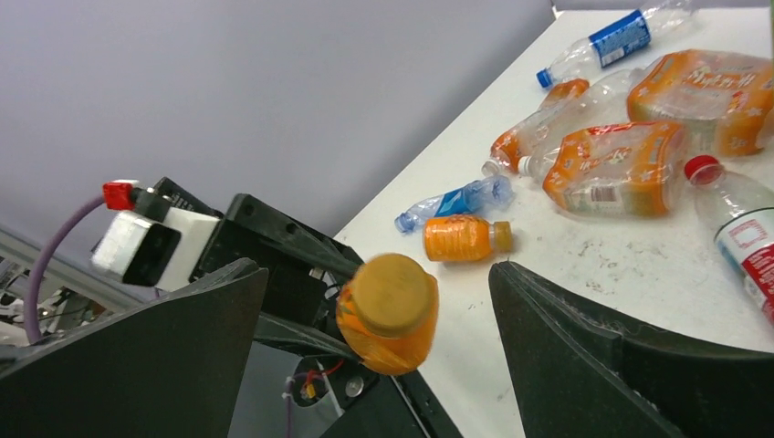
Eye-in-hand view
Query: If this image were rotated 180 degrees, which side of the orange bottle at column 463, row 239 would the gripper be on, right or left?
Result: right
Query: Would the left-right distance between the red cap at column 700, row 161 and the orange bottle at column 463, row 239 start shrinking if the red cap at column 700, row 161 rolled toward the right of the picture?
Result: no
